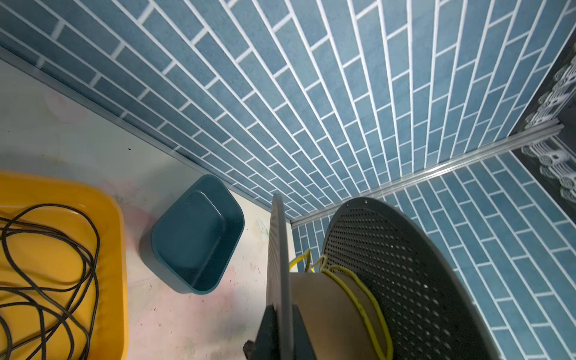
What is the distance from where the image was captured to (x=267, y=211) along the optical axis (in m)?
0.81

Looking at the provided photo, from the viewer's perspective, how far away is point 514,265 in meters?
0.59

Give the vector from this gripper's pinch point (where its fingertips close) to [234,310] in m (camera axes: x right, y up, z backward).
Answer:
(-0.113, -0.213, -0.412)

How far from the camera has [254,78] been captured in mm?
403

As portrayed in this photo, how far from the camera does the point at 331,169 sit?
0.70 m

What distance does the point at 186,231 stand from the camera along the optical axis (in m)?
0.46

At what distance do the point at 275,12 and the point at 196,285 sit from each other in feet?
1.59

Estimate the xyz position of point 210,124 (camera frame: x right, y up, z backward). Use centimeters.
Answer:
(-16.8, 16.1, -48.1)

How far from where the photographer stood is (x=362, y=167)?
28.11 inches

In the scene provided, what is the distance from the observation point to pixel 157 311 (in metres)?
0.36

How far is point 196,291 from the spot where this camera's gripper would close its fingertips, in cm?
32.4

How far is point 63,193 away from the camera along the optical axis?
0.884 feet

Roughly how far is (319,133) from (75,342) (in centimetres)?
57.5

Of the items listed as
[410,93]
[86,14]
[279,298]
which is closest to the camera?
[279,298]

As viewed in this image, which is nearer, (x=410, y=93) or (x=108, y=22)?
(x=108, y=22)

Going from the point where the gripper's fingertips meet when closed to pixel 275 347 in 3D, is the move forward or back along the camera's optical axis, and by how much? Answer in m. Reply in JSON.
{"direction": "back", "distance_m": 0.026}

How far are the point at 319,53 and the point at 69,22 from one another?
0.39 metres

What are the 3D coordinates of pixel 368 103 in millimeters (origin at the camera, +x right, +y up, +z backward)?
(212, 209, -486)

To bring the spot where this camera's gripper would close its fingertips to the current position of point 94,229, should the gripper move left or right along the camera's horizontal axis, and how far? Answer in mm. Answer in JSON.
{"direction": "left", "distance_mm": 280}

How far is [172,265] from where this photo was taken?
0.41 metres

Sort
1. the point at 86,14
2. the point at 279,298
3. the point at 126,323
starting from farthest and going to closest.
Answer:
the point at 86,14 > the point at 126,323 > the point at 279,298

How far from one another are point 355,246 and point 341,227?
0.03m

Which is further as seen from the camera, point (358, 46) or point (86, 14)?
point (358, 46)

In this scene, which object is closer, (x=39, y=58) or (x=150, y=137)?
(x=39, y=58)

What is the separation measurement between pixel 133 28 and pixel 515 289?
1052mm

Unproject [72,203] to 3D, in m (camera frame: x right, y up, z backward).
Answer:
(-0.299, -0.008, -0.290)

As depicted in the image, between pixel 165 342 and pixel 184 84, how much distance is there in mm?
445
